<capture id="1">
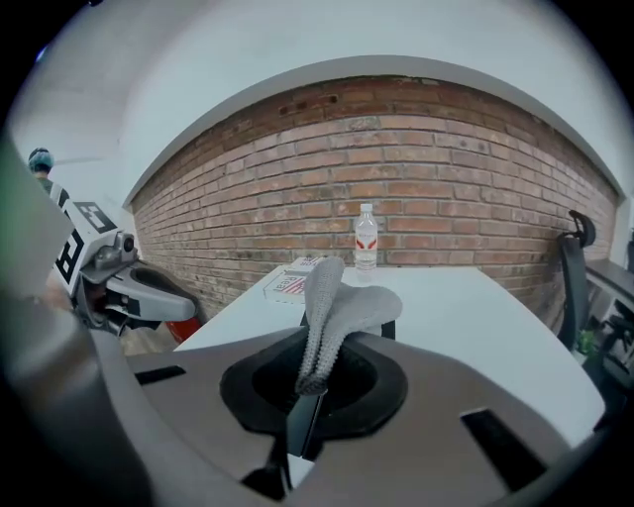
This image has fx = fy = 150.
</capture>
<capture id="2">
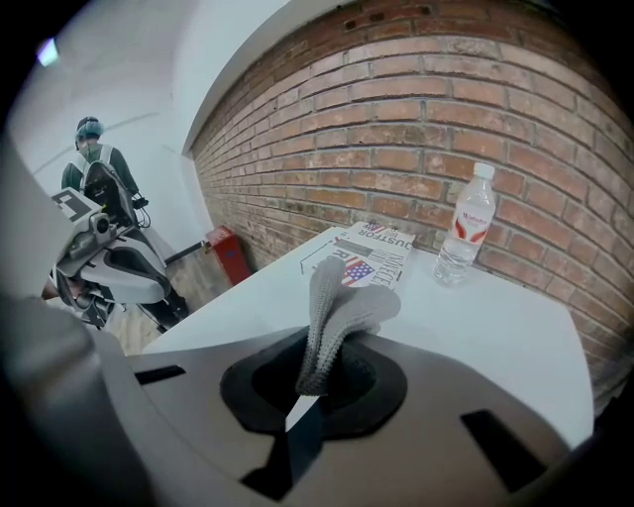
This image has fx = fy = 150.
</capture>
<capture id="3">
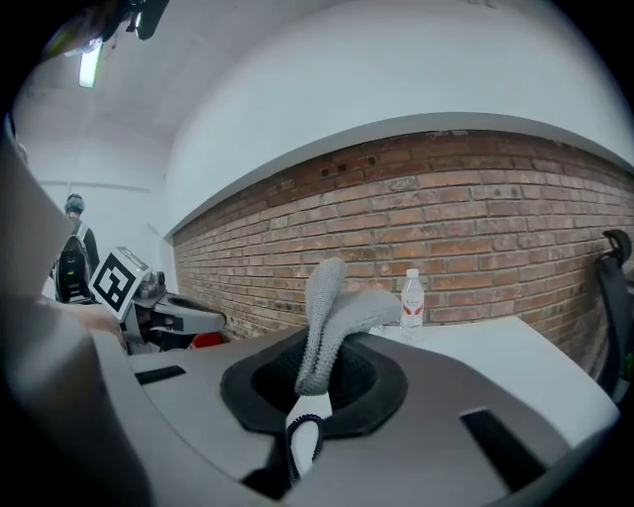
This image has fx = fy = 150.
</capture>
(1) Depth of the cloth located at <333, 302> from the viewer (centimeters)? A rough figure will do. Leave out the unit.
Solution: 10
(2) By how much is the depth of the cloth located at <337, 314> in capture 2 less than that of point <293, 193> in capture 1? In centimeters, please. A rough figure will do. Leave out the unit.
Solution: 45
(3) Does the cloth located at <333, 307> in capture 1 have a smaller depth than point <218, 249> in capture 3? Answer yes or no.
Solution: yes
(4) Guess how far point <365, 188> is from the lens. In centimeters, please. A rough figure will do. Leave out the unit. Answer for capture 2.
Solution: 39
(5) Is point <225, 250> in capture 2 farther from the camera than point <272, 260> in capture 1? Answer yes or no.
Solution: yes
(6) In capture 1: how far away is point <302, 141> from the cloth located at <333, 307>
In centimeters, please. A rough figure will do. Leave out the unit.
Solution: 58
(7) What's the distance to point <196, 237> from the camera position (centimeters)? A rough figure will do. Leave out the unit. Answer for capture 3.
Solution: 119
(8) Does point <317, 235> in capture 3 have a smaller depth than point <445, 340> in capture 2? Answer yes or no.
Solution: no
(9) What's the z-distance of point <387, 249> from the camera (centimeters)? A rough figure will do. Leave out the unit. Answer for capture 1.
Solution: 51
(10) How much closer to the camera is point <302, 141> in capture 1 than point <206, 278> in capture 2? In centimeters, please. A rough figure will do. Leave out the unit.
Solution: 101
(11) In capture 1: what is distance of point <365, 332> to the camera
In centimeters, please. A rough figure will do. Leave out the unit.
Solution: 8
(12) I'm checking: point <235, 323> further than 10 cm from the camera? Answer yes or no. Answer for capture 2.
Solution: yes
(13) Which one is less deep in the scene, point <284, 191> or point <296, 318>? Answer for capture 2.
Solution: point <296, 318>
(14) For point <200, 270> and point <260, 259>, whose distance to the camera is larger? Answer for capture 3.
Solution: point <200, 270>
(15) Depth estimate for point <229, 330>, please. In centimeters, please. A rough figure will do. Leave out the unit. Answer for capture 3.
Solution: 101
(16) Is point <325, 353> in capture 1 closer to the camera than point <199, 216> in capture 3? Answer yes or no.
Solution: yes
